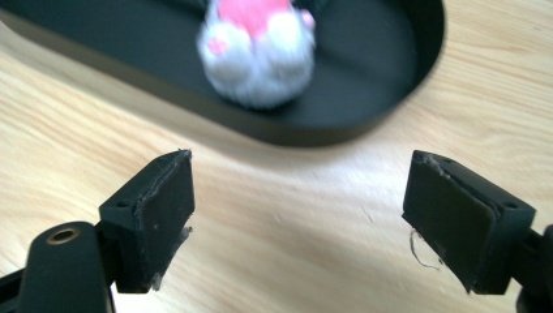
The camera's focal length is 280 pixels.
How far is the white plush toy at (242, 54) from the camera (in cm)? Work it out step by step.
Actual span ≈ 4.9 cm
Edge pixels: (200, 54), (313, 54)
Span in pixels = 313 − 200 = 113 px
Distance = focal length × actual span ÷ span in pixels = 280 × 4.9 ÷ 113 = 12.1 cm
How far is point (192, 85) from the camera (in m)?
0.164
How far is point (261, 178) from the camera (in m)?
0.150
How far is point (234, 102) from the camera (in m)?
0.148
